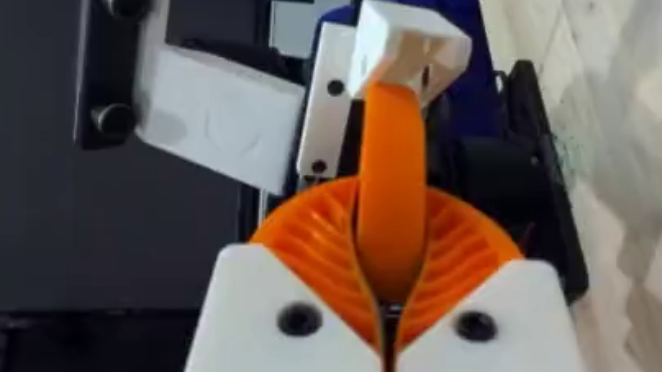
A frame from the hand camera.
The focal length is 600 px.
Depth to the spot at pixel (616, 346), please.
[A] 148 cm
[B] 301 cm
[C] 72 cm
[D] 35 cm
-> D
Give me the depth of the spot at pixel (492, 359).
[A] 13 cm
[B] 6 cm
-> A
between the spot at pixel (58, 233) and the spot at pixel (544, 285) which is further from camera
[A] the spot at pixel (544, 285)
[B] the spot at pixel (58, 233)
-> B
